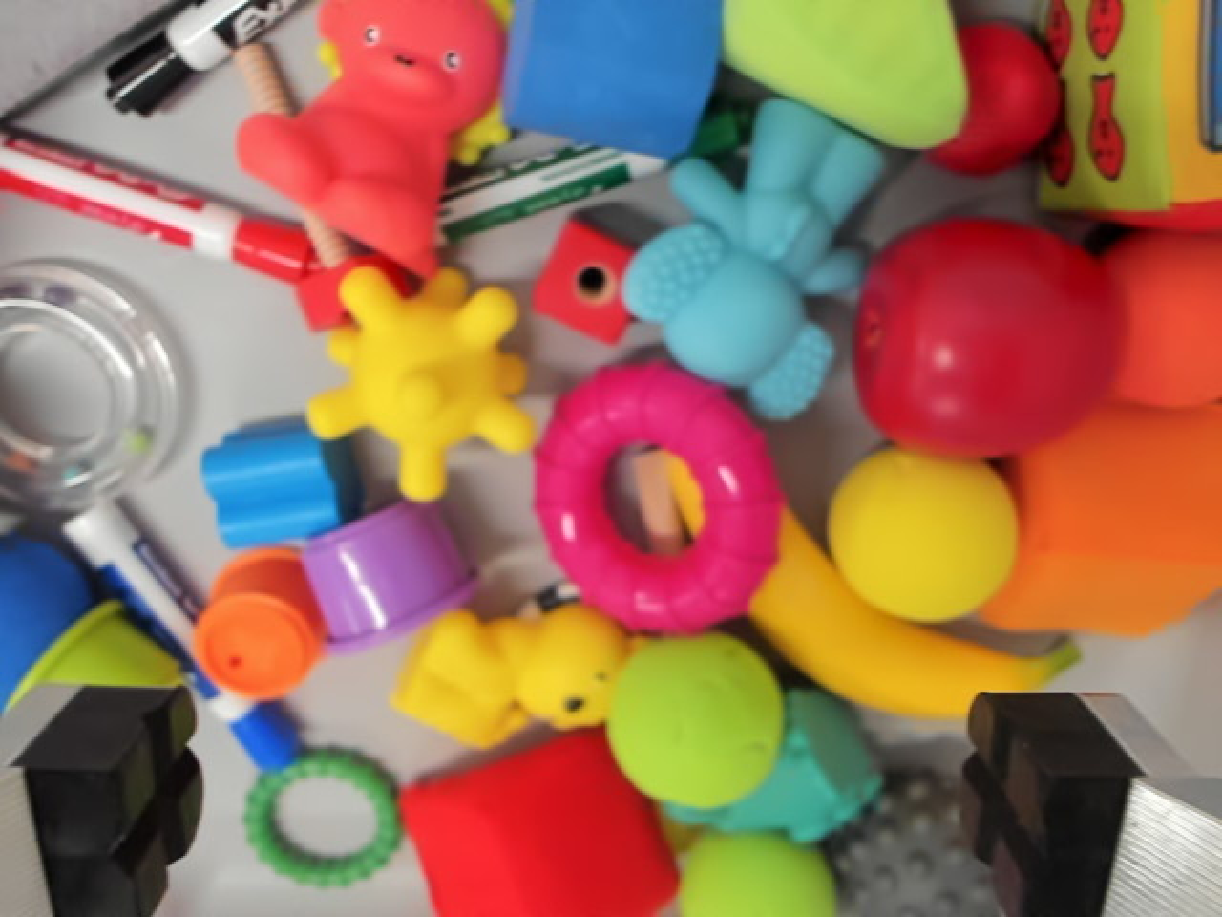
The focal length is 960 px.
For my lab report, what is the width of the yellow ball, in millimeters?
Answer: 61
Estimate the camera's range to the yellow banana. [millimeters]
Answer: 352
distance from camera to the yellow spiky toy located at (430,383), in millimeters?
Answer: 290
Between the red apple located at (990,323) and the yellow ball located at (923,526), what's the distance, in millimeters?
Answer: 69
